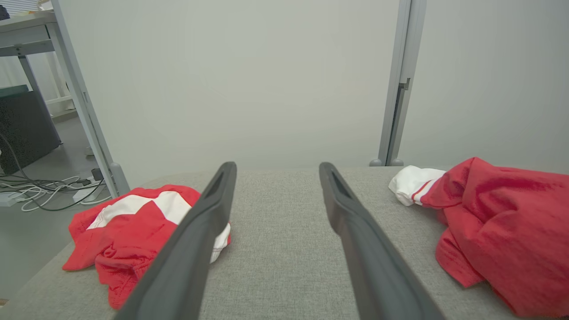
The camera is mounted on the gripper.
Check whether point (50, 202) lies at a greater depth than point (336, 300).
(A) Yes
(B) No
Answer: A
Find the depth of point (519, 38).
(A) 0.777 m
(B) 0.554 m
Answer: B
What is the depth value of point (258, 305)?
(A) 0.098 m
(B) 0.200 m
(C) 0.408 m
Answer: B
What is the depth value of point (242, 252)?
(A) 0.454 m
(B) 0.142 m
(C) 0.254 m
(D) 0.812 m
Answer: C
How far back from the lens is point (203, 57)?
(A) 0.312 m
(B) 0.153 m
(C) 0.075 m
(D) 0.635 m
Answer: D
From where this photo was taken, how far away is point (79, 235)?
(A) 0.445 m
(B) 0.305 m
Answer: B
Work out how far point (203, 57) is from point (242, 252).
(A) 0.270 m
(B) 0.583 m
Answer: B
